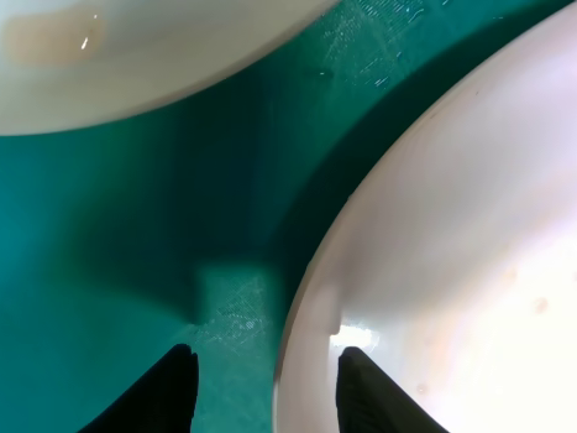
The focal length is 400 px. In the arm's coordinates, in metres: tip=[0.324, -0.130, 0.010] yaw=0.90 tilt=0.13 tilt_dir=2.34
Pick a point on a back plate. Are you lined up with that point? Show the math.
Back plate: at (93, 50)
Going straight down, the gripper lands at: (263, 332)
Error right in the image ≈ -0.035 m
Error up in the image ≈ 0.069 m
Image right, in the arm's axes = (cos(yaw), sin(yaw)) = (cos(0.90), sin(0.90)) = (0.622, 0.783)
Image up, in the arm's axes = (-sin(yaw), cos(yaw)) = (-0.783, 0.622)
Move = error right * image right + error up * image up = -0.035 * (0.622, 0.783) + 0.069 * (-0.783, 0.622) = (-0.076, 0.016) m
Goal = tip + move = (0.324, -0.130) + (-0.076, 0.016) = (0.248, -0.114) m
Length of the move = sqrt((-0.076)^2 + 0.016^2) = 0.078 m
Lined up (within 0.02 m)? 0.078 >= 0.02, so no
